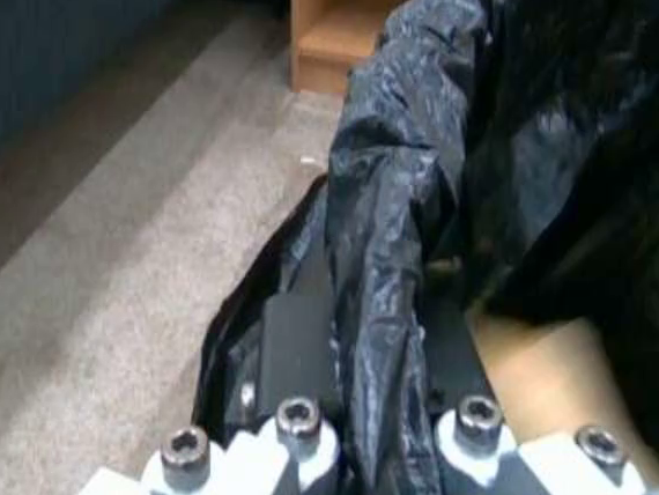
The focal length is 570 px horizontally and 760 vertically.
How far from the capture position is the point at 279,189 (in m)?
0.870

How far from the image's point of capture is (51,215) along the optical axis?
2.647ft

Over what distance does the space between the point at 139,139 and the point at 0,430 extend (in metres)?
0.483

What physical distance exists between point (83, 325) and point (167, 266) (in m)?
0.124

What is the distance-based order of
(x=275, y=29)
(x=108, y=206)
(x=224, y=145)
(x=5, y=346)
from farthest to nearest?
(x=275, y=29) > (x=224, y=145) > (x=108, y=206) > (x=5, y=346)

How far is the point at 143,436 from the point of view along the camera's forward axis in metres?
0.567

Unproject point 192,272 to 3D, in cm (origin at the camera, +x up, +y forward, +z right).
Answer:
(-2.5, 73.9, -18.3)

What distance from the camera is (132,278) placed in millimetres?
727

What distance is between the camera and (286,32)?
1.268 metres

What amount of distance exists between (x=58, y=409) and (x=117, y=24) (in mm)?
371

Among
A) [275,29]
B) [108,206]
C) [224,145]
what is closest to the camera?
[108,206]

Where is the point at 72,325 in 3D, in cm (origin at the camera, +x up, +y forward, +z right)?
(-7.1, 66.5, -31.4)

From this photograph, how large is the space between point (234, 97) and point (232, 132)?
10.4 centimetres

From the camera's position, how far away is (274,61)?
45.98 inches

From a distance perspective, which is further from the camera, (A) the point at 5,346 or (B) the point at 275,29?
(B) the point at 275,29

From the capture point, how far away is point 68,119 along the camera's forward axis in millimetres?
992

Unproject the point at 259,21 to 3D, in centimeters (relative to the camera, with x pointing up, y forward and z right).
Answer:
(39.1, 131.6, -16.5)

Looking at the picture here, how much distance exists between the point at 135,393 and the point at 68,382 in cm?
7.9

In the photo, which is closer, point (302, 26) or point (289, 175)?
point (289, 175)

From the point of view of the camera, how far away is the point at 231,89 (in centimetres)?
108.5

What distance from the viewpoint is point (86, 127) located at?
38.40 inches

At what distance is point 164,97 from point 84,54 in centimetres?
39.0

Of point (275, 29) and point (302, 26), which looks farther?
point (275, 29)
